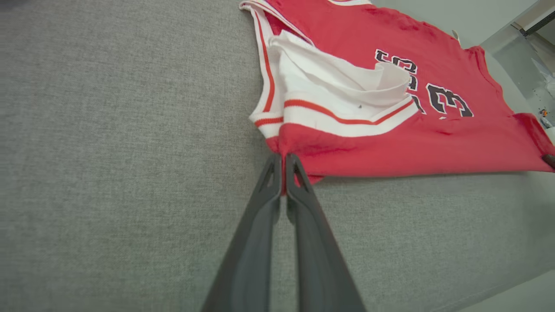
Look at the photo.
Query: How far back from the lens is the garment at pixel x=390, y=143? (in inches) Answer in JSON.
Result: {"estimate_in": 6.9}
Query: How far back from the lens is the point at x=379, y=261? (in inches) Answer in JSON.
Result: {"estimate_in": 6.4}
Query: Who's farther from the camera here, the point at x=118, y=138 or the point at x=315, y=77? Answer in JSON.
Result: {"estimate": "point at x=315, y=77"}
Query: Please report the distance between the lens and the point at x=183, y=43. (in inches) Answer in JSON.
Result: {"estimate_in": 6.4}
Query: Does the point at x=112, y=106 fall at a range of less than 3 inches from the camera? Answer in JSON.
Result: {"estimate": false}
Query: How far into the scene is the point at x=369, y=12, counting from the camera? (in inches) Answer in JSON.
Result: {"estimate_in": 10.7}
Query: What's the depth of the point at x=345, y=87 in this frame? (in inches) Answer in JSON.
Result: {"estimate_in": 6.5}
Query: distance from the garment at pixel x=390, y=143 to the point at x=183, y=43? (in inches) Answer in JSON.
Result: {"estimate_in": 7.3}
